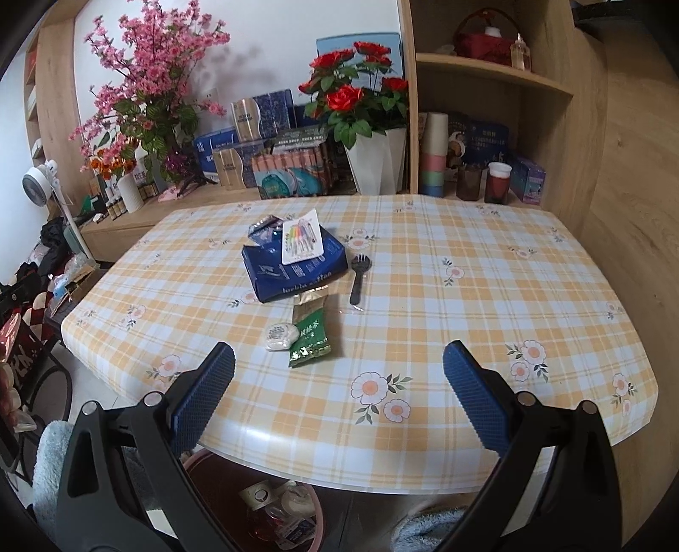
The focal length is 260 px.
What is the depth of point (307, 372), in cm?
27.8
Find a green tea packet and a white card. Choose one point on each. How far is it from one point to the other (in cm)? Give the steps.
Green tea packet: at (310, 331), depth: about 29.6 cm
White card: at (302, 242), depth: about 42.9 cm
Difference across the image: about 12.1 cm
Depth difference = 42.9 - 29.6 = 13.3 cm
Distance = sqrt(difference across the image^2 + depth difference^2) = sqrt(12.1^2 + 13.3^2) = 18.0 cm
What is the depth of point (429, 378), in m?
0.26
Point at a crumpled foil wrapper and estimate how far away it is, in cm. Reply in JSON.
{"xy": [263, 229], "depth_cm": 52.4}
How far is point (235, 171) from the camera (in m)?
0.84
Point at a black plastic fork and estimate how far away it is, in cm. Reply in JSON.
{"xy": [359, 278], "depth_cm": 39.2}
